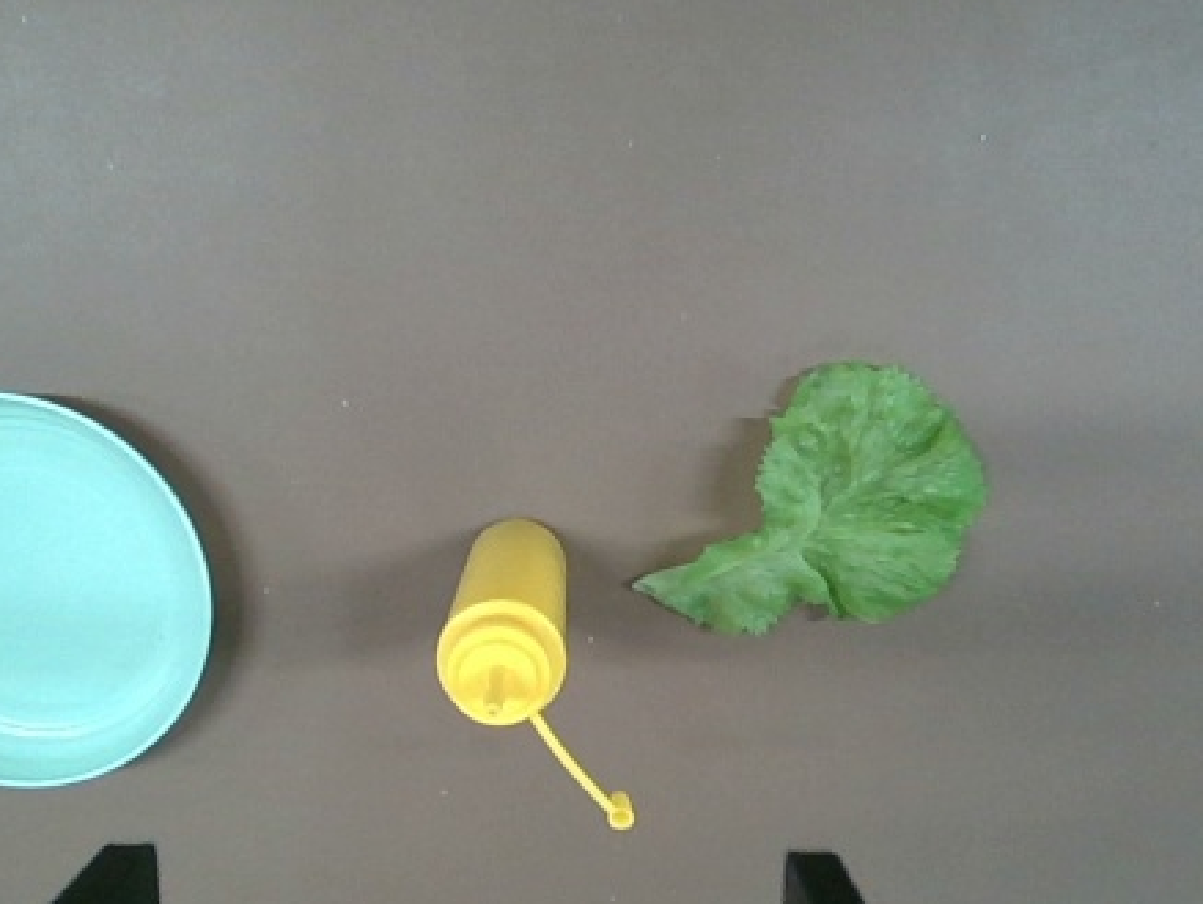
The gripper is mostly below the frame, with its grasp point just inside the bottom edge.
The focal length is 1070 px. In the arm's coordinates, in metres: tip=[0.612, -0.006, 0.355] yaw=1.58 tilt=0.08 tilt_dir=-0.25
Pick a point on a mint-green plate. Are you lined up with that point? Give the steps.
Mint-green plate: pixel (4, 586)
Spot straight below the gripper: (534, 473)
Offset right in the image ≈ -0.264 m
Offset up in the image ≈ -0.055 m
Image right, in the arm's axes = (cos(yaw), sin(yaw)) = (cos(1.58), sin(1.58)) = (-0.009, 1.000)
Image up, in the arm's axes = (-sin(yaw), cos(yaw)) = (-1.000, -0.009)
Move = offset right × image right + offset up × image up = -0.264 × (-0.009, 1.000) + (-0.055) × (-1.000, -0.009) = (0.057, -0.264) m
Target = tip + move = (0.612, -0.006) + (0.057, -0.264) = (0.669, -0.270) m
Length of the move = √(0.057² + (-0.264)²) = 0.270 m
Lined up (within 0.02 m)? 0.270 ≥ 0.02, so no
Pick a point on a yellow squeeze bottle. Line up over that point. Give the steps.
Yellow squeeze bottle: pixel (503, 622)
Spot straight below the gripper: (534, 473)
Offset right in the image ≈ -0.008 m
Offset up in the image ≈ -0.029 m
Image right, in the arm's axes = (cos(yaw), sin(yaw)) = (cos(1.58), sin(1.58)) = (-0.009, 1.000)
Image up, in the arm's axes = (-sin(yaw), cos(yaw)) = (-1.000, -0.009)
Move = offset right × image right + offset up × image up = -0.008 × (-0.009, 1.000) + (-0.029) × (-1.000, -0.009) = (0.029, -0.008) m
Target = tip + move = (0.612, -0.006) + (0.029, -0.008) = (0.641, -0.014) m
Length of the move = √(0.029² + (-0.008)²) = 0.030 m
Lined up already (within 0.02 m)? 0.030 ≥ 0.02, so no
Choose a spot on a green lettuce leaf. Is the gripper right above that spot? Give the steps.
Green lettuce leaf: pixel (852, 504)
Spot straight below the gripper: (534, 473)
Offset right in the image ≈ 0.150 m
Offset up in the image ≈ -0.013 m
Image right, in the arm's axes = (cos(yaw), sin(yaw)) = (cos(1.58), sin(1.58)) = (-0.009, 1.000)
Image up, in the arm's axes = (-sin(yaw), cos(yaw)) = (-1.000, -0.009)
Move = offset right × image right + offset up × image up = 0.150 × (-0.009, 1.000) + (-0.013) × (-1.000, -0.009) = (0.012, 0.150) m
Target = tip + move = (0.612, -0.006) + (0.012, 0.150) = (0.624, 0.144) m
Length of the move = √(0.012² + 0.150²) = 0.150 m
Lined up (within 0.02 m)? 0.150 ≥ 0.02, so no
